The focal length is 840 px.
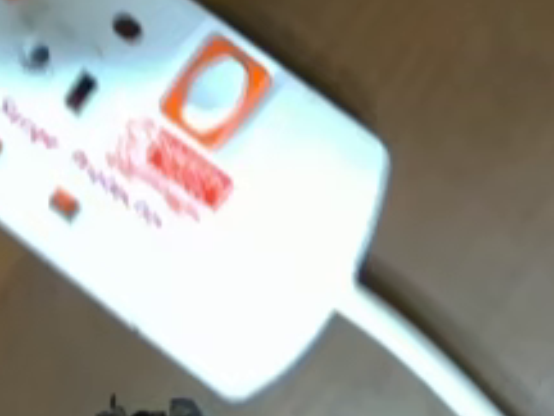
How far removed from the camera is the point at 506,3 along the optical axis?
0.657ft

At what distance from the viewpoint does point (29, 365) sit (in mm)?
215

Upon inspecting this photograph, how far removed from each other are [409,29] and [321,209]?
51 millimetres

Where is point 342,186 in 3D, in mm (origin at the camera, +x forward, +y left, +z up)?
(183, -13, 5)

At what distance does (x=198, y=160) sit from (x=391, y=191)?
51 millimetres

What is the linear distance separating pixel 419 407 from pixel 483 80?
0.080 m

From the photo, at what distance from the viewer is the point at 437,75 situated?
0.203 meters

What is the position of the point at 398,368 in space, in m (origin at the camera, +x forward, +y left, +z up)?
(0.213, -0.028, -0.039)

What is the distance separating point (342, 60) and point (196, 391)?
9.0cm

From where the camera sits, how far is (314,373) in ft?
0.700

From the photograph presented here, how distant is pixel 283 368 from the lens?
194 mm

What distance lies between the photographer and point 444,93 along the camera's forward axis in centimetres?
20.3

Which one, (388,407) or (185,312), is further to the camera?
(388,407)

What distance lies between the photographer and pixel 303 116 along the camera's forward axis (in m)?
0.184

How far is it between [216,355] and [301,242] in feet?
0.106

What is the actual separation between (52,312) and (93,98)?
0.210 ft

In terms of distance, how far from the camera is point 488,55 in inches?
7.95

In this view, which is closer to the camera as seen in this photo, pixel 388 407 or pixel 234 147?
pixel 234 147

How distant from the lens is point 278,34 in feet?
0.662

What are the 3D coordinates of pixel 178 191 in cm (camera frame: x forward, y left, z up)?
(18.2, 2.2, 0.4)
